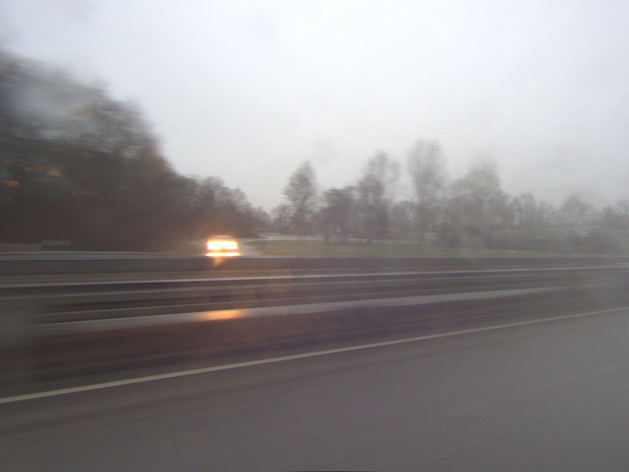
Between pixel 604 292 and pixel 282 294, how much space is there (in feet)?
31.6

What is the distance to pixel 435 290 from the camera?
300 inches

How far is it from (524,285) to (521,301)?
424 millimetres

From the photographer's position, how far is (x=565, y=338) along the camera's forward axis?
241 inches

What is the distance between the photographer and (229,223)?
72.2 m

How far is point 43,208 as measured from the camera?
24201 millimetres

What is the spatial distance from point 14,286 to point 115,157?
3738 centimetres

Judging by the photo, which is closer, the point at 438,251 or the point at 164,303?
the point at 164,303

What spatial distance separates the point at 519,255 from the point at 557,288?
348cm

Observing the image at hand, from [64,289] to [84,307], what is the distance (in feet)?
2.68

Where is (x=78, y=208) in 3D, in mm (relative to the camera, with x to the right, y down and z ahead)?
(-15262, -1699, 26042)

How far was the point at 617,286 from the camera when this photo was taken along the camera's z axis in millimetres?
10835

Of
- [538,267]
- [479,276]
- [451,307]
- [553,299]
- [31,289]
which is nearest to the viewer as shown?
[31,289]

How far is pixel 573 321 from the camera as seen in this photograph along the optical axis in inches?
282

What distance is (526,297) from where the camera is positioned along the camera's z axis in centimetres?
975

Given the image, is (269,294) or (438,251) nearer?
(269,294)

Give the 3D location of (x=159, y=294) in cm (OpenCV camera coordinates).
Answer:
(-206, 75, 530)

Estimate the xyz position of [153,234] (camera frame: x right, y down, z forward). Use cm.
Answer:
(-1413, -16, 3504)

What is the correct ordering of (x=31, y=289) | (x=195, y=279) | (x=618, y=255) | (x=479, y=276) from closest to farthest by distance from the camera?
(x=31, y=289)
(x=195, y=279)
(x=479, y=276)
(x=618, y=255)

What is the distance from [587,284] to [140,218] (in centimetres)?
3404

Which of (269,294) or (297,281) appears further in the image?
(297,281)

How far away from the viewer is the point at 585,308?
841cm

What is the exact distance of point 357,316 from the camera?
697cm
